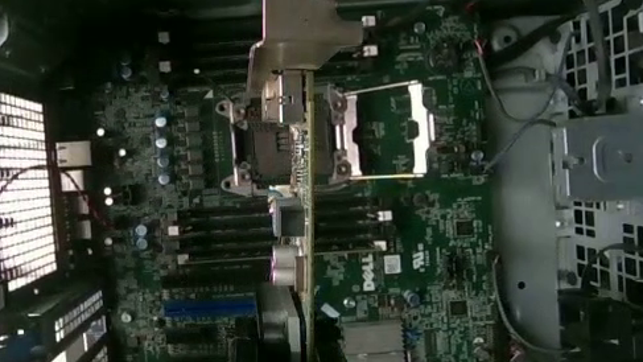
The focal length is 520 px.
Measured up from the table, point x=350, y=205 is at 1.8 centimetres.
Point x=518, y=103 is 0.0 centimetres above the table.
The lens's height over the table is 39.6 centimetres.
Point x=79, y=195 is 3.2 centimetres above the table.
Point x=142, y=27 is 2.0 centimetres above the table.
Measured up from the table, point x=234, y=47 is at 1.9 centimetres.
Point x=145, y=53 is 1.9 centimetres above the table.
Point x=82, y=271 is 3.2 centimetres above the table.
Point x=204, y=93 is 1.7 centimetres above the table.
